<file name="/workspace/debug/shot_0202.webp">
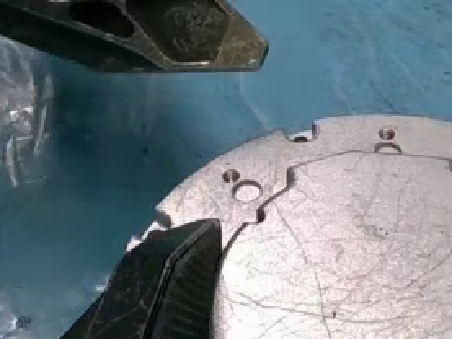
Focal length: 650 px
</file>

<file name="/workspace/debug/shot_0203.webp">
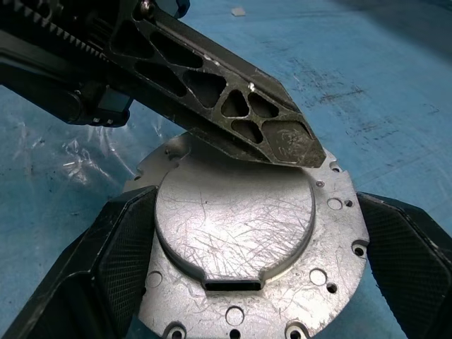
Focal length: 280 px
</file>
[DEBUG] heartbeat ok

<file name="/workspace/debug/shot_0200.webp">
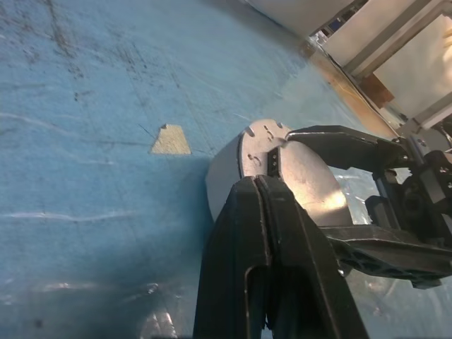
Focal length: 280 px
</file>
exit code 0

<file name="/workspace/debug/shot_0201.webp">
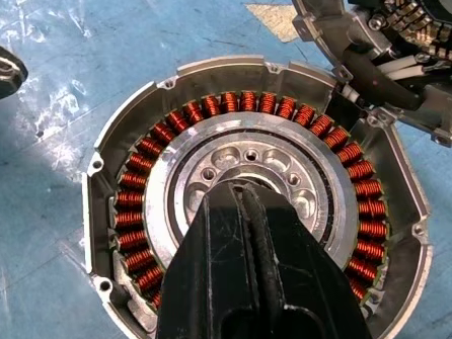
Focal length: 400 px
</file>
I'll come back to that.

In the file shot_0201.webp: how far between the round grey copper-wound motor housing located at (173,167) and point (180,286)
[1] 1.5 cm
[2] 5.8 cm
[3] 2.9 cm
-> 2
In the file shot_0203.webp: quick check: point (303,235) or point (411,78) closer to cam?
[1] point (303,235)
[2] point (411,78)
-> 1
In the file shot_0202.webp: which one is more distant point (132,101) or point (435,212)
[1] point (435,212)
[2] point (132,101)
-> 2
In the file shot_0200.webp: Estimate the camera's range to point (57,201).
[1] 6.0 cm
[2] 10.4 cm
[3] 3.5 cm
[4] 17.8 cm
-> 2
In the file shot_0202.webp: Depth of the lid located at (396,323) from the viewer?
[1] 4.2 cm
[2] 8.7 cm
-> 2
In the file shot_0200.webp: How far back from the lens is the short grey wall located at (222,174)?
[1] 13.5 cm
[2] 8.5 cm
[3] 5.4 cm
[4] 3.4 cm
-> 1
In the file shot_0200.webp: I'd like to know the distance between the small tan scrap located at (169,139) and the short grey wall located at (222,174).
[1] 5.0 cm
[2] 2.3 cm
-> 1
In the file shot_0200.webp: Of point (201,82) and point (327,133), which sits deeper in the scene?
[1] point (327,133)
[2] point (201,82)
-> 2
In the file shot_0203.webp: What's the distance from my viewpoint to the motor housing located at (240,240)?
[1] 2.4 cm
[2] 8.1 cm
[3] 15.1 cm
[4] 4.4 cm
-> 2
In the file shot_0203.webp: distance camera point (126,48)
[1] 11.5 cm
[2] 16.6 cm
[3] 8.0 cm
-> 3
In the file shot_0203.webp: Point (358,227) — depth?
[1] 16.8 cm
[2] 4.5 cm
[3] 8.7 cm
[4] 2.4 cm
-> 3
